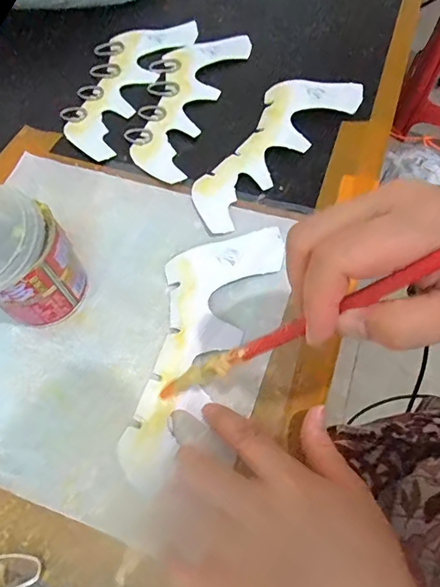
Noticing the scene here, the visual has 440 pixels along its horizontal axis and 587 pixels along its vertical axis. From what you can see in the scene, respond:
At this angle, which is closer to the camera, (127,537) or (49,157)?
(127,537)

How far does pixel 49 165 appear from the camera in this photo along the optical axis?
1.365ft

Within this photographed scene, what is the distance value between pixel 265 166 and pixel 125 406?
0.238 meters

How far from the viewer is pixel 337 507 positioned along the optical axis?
9.05 inches

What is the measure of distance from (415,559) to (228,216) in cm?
30.2

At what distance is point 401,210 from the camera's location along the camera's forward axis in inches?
6.95

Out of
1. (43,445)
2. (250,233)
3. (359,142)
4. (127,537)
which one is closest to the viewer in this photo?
(127,537)

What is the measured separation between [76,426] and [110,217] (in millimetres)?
174

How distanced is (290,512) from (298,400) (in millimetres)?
92

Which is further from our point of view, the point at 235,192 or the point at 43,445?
the point at 235,192

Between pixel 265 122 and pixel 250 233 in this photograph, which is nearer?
pixel 250 233

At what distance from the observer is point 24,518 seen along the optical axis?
274 millimetres

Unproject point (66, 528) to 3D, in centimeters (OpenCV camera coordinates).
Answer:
(-9.2, 14.1, 27.0)

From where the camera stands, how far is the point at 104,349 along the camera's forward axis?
32.4 cm

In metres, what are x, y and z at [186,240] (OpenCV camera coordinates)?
(-0.027, -0.043, 0.366)

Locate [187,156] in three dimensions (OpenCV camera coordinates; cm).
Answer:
(-3.0, -12.9, 42.5)

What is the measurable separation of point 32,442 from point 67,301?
0.318 ft

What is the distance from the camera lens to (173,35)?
510 mm

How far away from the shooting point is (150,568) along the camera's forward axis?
0.259 m

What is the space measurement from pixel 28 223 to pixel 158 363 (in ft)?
0.408

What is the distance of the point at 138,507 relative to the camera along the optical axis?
269 mm

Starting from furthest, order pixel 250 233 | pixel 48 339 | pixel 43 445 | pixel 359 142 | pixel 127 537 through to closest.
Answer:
pixel 359 142, pixel 250 233, pixel 48 339, pixel 43 445, pixel 127 537

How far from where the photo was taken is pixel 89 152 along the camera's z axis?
422 mm
